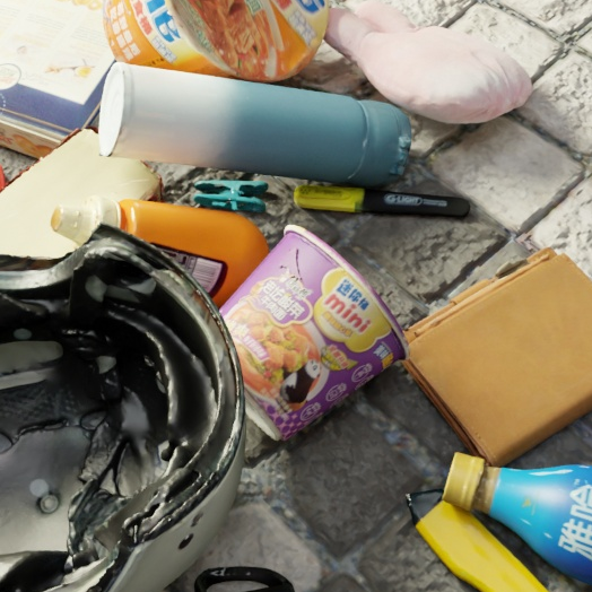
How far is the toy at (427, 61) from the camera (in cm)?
77.4
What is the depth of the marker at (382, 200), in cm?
74.3
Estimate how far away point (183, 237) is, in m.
0.647
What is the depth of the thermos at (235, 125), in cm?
71.8
